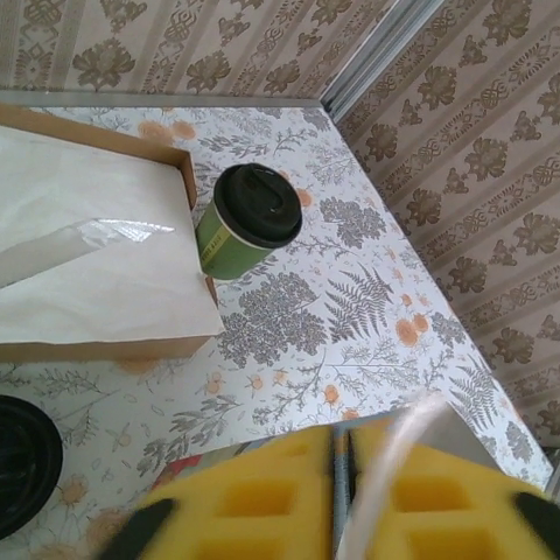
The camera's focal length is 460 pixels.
Operator: Jaw opening for the black lid at (x=257, y=203)?
Robot: My estimate is 87 mm.
Operator: Range to the black lid at (x=257, y=203)?
Robot: 405 mm or so.
